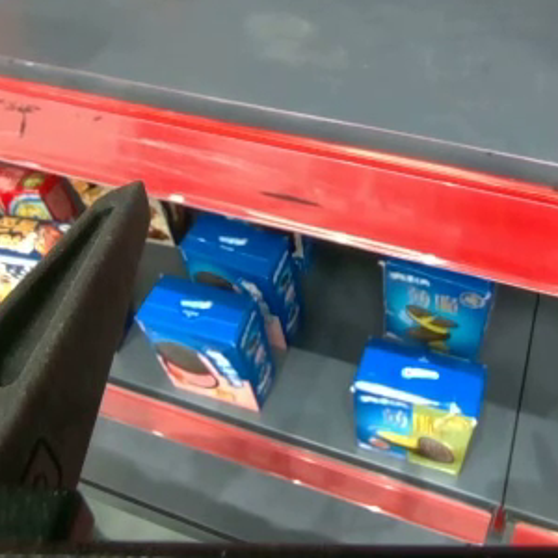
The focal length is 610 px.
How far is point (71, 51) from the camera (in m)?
0.301
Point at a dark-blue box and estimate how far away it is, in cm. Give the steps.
Location: (417, 387)
Edge pixels: (355, 385), (477, 422)
Span in pixels = sqrt((477 - 355)^2 + (422 - 385)^2) = 127 px
Real span: about 10.2 cm
Depth = focal length * real span / span in pixels = 610 * 10.2 / 127 = 49.0 cm
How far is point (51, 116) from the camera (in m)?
0.291
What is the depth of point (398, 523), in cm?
59.1
